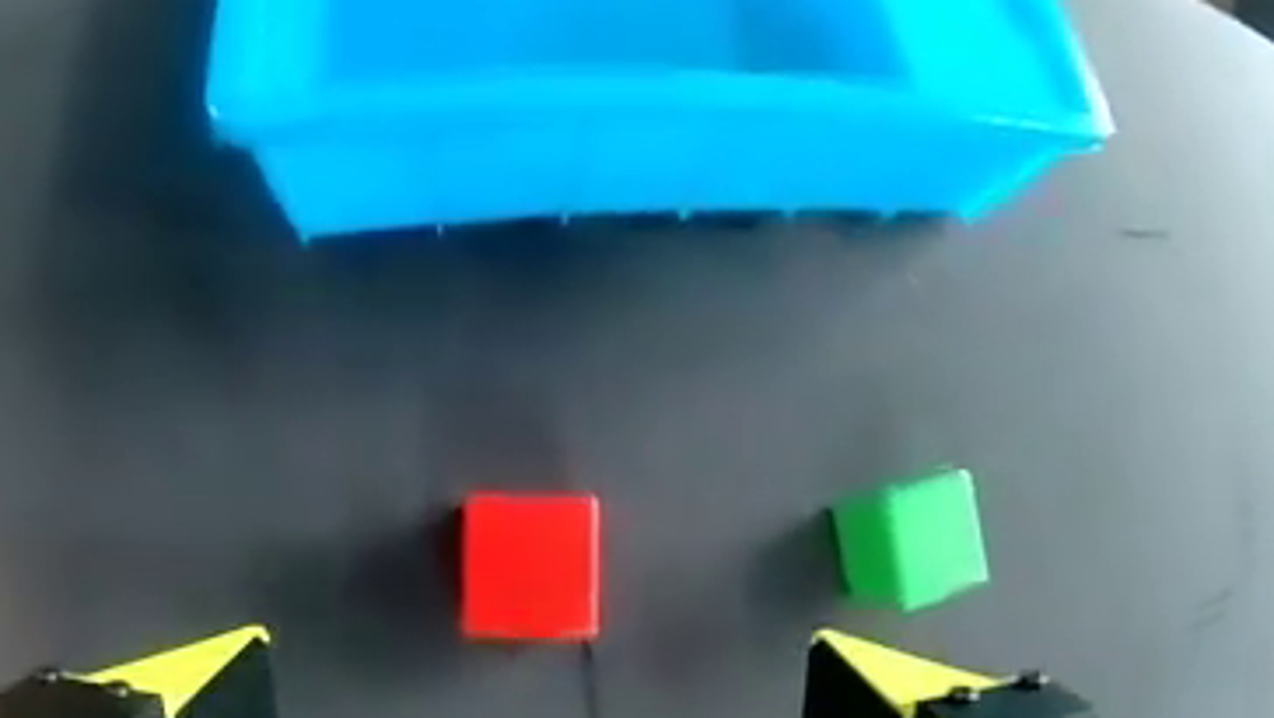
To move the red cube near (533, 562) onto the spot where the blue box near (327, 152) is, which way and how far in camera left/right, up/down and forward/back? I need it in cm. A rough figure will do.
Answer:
left: 4, up: 9, back: 1
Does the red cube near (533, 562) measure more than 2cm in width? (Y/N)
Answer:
Y.
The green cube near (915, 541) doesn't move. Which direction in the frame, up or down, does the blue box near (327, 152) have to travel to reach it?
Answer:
down
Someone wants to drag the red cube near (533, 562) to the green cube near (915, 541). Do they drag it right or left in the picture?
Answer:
right
